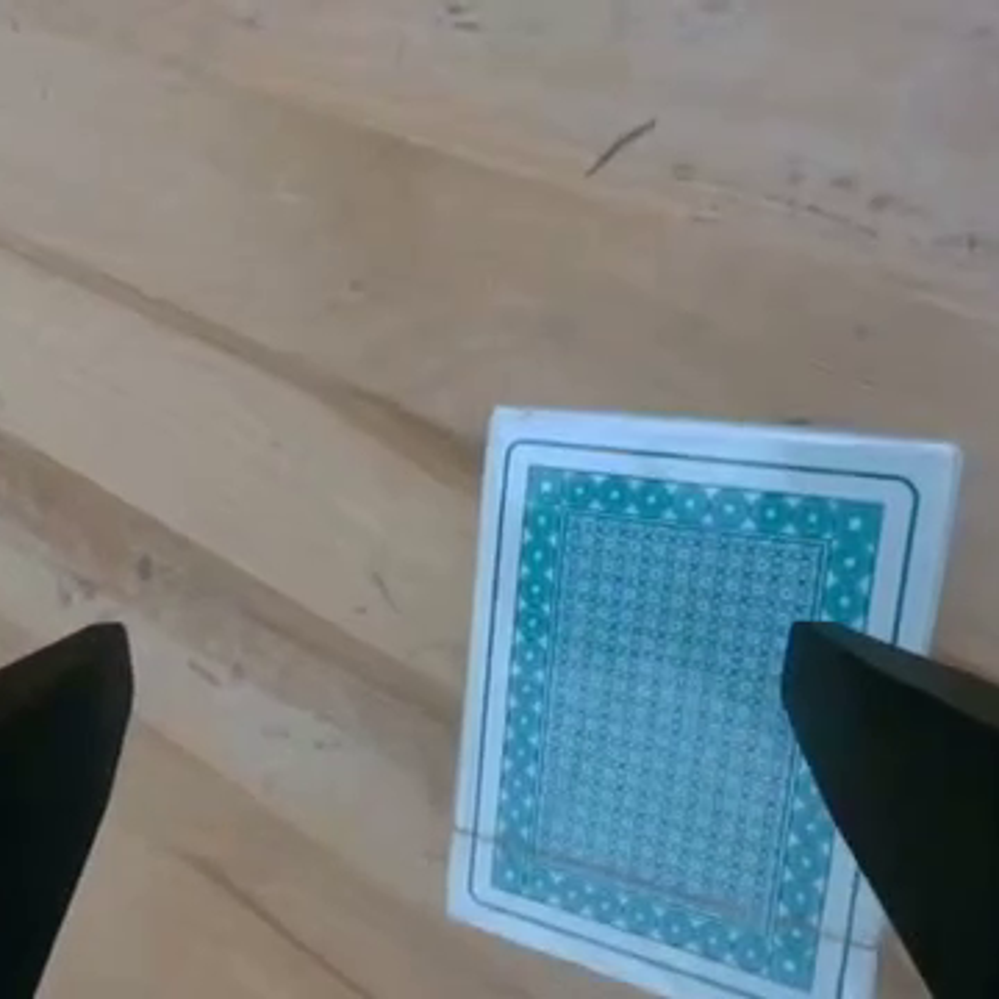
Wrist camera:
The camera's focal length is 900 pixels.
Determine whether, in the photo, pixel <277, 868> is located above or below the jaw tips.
Below
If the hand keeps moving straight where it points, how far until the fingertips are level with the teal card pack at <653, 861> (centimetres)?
~1.5 centimetres
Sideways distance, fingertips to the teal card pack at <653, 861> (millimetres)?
Right: 34 millimetres
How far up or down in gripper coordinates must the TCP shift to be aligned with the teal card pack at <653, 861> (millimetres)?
Down: 46 millimetres
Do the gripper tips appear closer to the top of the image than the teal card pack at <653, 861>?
Yes
